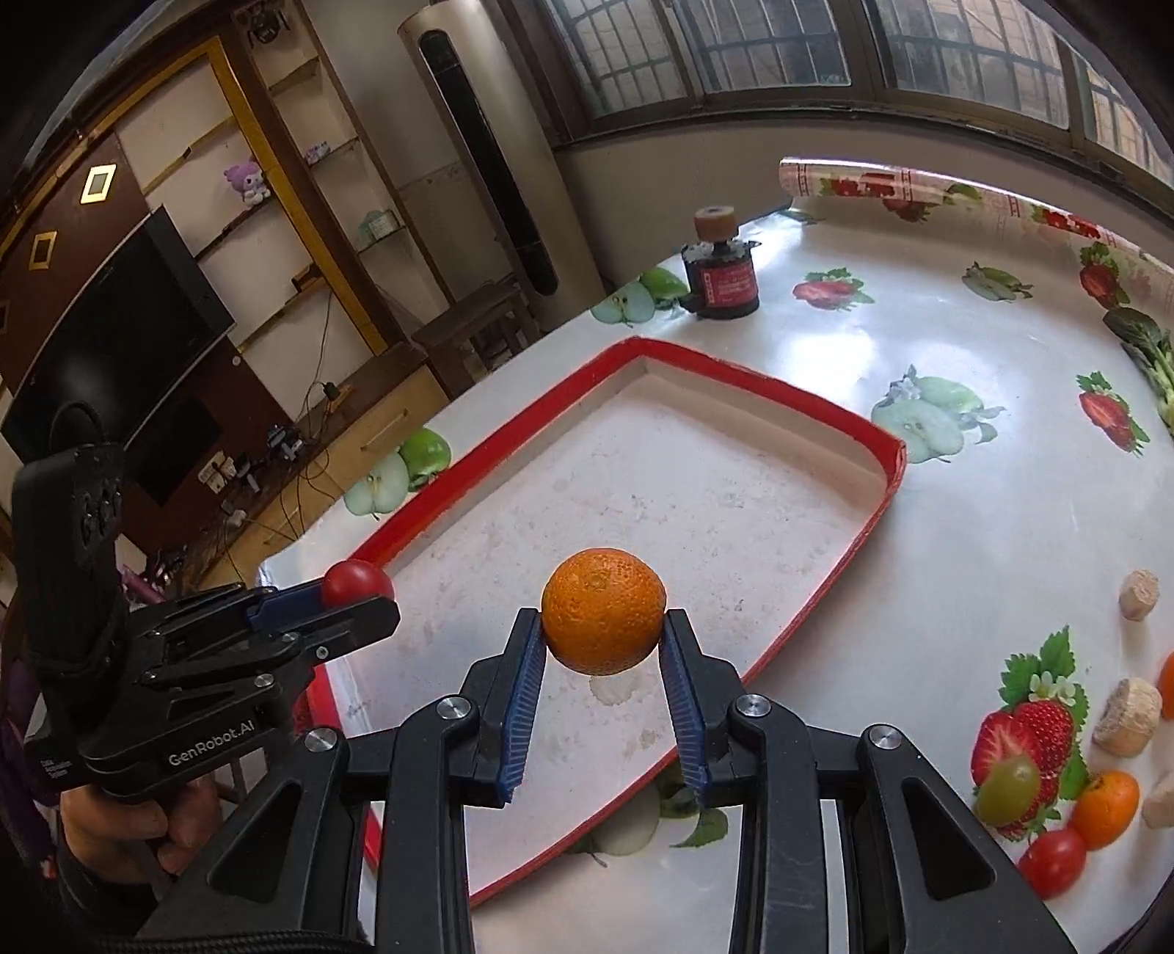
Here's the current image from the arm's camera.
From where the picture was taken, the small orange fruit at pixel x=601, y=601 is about 10.7 cm away.
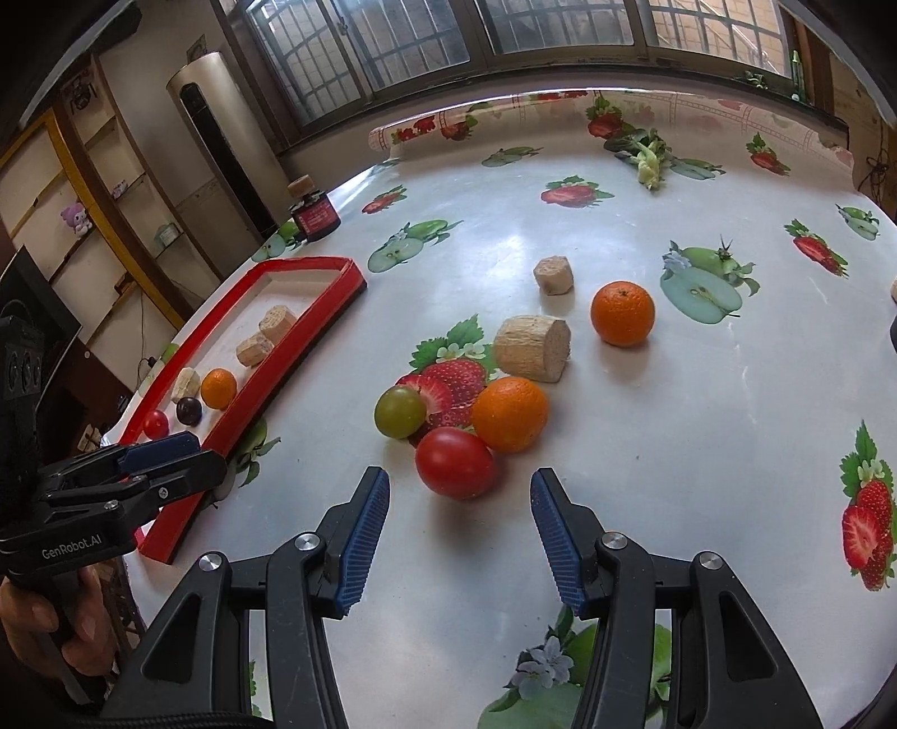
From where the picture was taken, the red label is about 39.9 cm away.
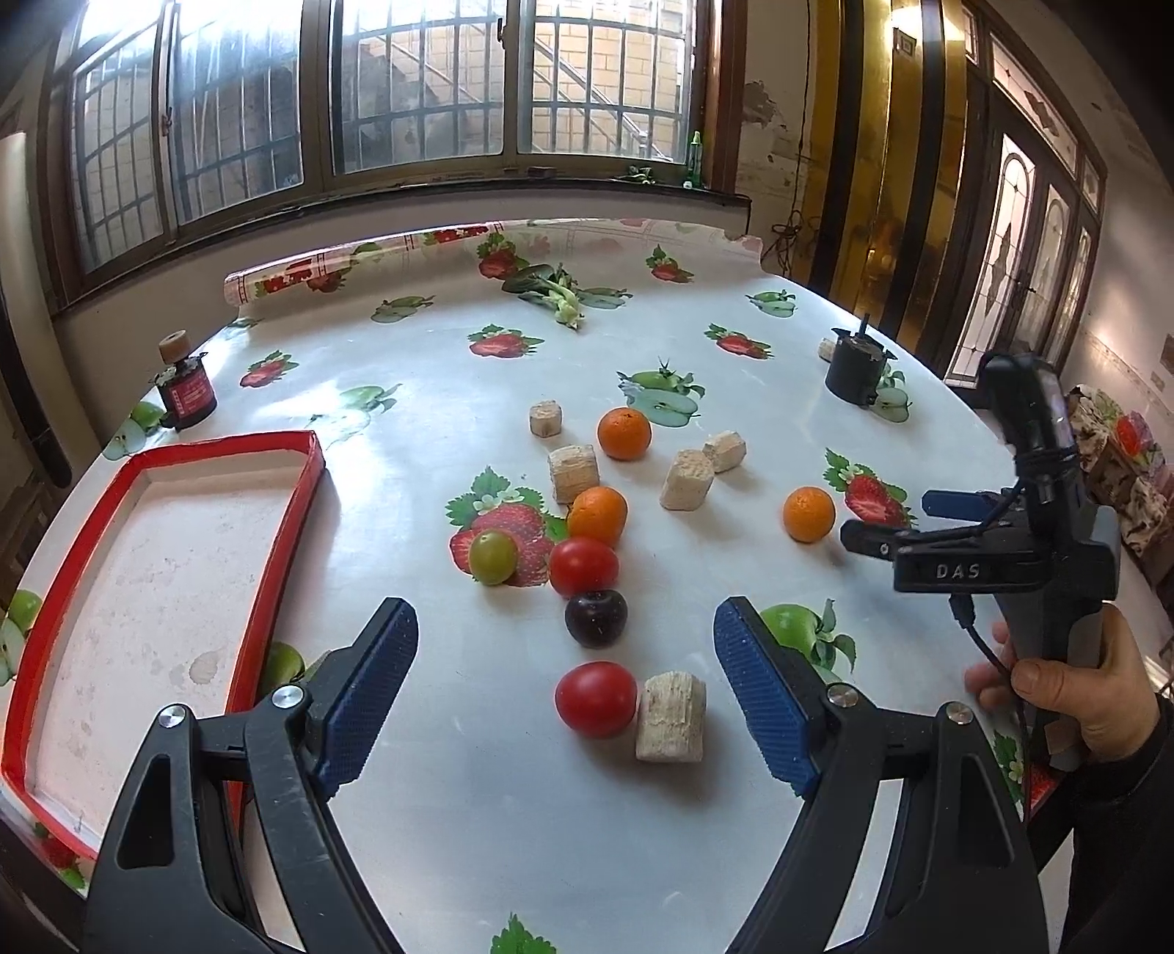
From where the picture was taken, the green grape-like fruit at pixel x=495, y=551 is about 21.8 cm away.
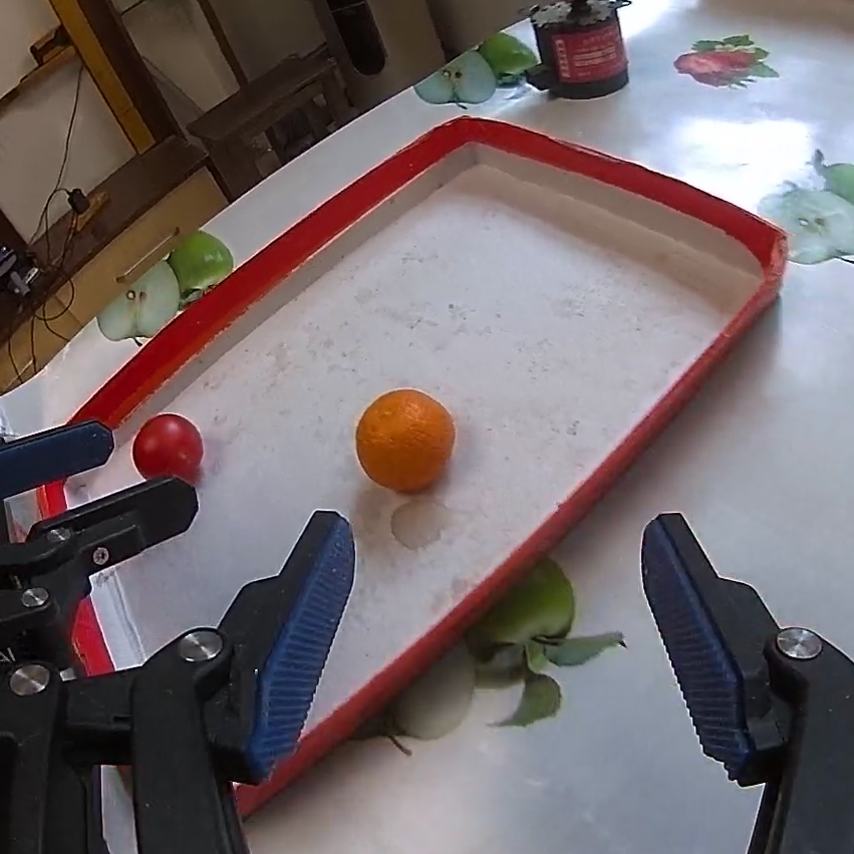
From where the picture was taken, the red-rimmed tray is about 26.4 cm away.
